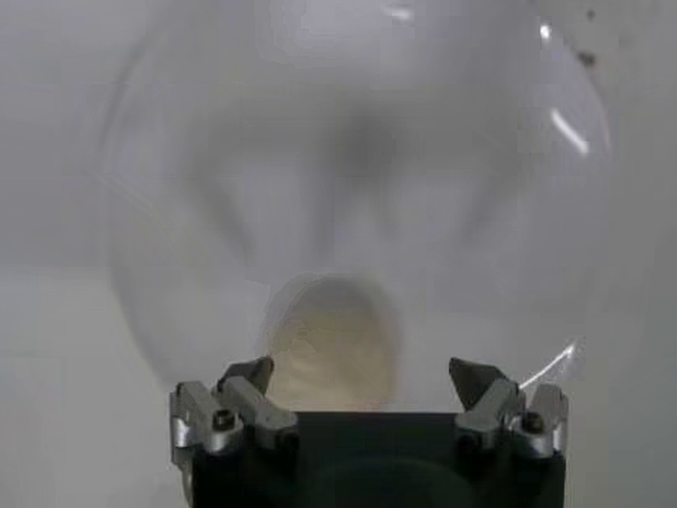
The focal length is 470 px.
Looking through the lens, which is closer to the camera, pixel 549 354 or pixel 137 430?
pixel 137 430

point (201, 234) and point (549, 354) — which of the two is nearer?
point (201, 234)

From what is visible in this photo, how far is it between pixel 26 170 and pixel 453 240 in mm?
267

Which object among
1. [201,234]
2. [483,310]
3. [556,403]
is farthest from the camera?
[483,310]

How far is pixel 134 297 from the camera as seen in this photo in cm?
28.5

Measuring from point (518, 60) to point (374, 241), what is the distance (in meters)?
0.15

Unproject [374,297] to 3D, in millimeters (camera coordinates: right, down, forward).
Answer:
(23, 29, 308)

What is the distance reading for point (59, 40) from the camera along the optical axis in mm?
271

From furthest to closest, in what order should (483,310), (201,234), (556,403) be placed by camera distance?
(483,310), (201,234), (556,403)

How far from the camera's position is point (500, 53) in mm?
294

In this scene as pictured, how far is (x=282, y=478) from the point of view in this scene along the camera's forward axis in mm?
134

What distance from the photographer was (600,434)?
34.3 centimetres

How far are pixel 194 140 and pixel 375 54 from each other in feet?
0.40

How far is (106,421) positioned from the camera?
29.2 centimetres

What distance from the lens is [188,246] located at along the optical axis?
11.25 inches

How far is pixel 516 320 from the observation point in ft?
1.06

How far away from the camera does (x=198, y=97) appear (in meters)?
0.27

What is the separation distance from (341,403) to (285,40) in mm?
230

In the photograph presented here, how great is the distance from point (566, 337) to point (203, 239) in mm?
259

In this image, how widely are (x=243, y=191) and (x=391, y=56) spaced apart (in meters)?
0.12

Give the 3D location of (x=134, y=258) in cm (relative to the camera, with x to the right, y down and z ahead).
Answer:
(-12.3, 0.3, 28.2)

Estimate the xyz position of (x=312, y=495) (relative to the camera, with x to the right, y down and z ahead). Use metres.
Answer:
(-0.007, 0.066, 0.127)
